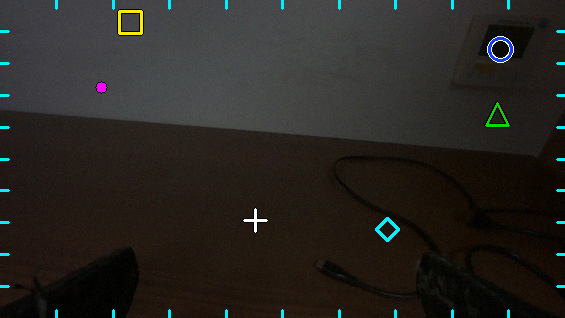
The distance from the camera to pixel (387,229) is 38.2 cm.
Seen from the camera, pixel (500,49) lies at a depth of 52.7 cm.
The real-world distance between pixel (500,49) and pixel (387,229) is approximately 42.4 cm.
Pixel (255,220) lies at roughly 38.0 cm from the camera.
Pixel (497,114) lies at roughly 59.7 cm from the camera.
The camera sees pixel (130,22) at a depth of 55.1 cm.
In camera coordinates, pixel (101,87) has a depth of 61.5 cm.
